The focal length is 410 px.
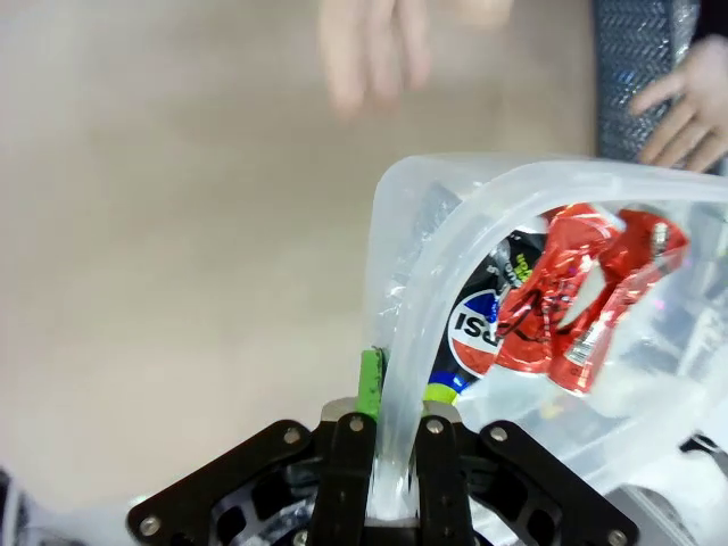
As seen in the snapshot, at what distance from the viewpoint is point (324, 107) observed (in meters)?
0.338

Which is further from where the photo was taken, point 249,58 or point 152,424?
point 152,424

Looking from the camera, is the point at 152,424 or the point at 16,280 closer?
the point at 16,280

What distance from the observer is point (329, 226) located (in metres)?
0.392

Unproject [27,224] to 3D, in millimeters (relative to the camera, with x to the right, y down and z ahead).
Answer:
(-293, -47, 272)

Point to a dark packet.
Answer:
(479, 325)

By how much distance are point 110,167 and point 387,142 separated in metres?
0.249

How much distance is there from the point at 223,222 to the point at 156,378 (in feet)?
0.607

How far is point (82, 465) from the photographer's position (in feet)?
1.294

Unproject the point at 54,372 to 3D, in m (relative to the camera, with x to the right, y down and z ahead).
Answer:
(-0.323, 0.098, 0.336)

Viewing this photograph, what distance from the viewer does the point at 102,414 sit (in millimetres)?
380

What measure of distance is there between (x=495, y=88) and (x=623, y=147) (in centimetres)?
20.1

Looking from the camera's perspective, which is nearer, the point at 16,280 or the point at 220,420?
the point at 16,280

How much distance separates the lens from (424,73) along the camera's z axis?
0.355 meters

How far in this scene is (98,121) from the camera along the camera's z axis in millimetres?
266

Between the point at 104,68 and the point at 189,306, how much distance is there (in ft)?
0.756

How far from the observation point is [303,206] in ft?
1.221

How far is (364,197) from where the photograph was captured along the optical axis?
392 millimetres
